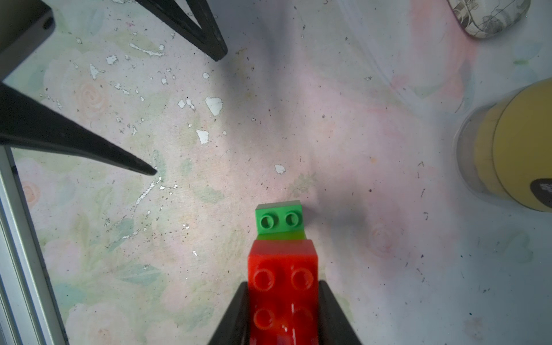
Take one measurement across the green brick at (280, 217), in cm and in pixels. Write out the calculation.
Actual span ≈ 2.7 cm
Edges: (255, 220), (302, 215)
Apparent span = √((302 − 255)² + (220 − 215)²) = 47 px
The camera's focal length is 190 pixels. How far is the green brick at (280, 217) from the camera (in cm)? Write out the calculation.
Distance from the camera = focal length × actual span / apparent span = 190 × 2.7 / 47 = 10.9 cm
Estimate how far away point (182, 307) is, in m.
0.24
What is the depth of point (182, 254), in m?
0.23
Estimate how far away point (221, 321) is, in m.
0.07
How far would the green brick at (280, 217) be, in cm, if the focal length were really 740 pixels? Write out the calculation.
Distance from the camera = focal length × actual span / apparent span = 740 × 2.7 / 47 = 42.5 cm
